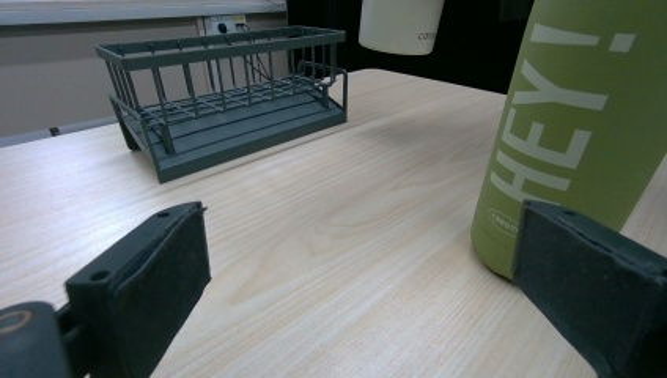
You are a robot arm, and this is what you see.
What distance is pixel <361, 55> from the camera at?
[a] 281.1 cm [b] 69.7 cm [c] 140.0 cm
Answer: c
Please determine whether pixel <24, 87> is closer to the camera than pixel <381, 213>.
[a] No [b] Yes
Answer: a
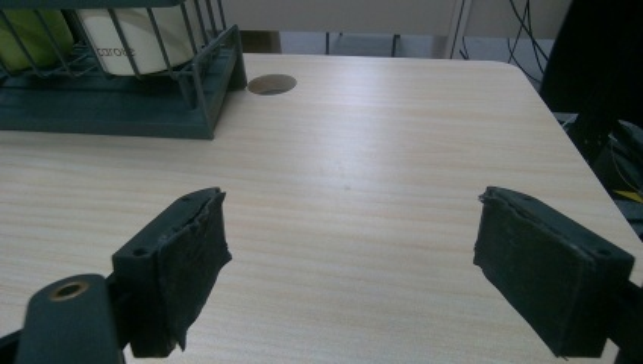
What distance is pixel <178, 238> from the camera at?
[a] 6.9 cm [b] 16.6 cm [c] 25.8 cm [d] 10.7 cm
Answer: a
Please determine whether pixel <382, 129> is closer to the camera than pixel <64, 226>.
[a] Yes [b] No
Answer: b
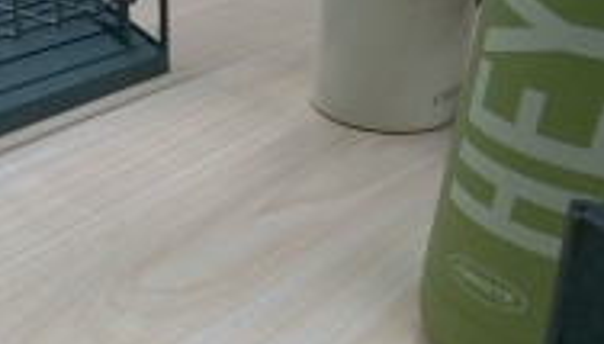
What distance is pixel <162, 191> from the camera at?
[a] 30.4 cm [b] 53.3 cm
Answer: a
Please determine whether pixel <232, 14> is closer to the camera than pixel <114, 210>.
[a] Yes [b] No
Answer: b
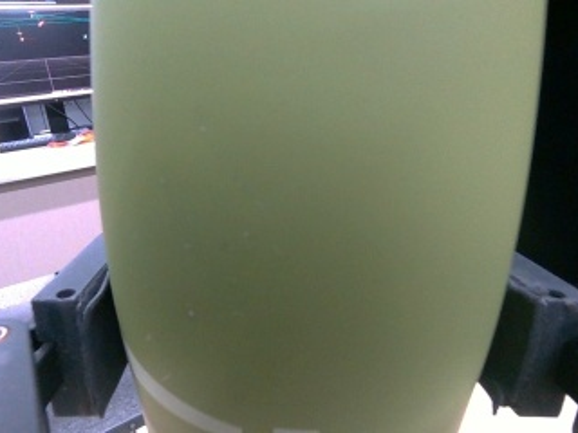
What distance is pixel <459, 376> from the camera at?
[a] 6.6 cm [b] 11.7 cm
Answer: a
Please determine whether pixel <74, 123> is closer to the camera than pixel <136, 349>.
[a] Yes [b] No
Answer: b
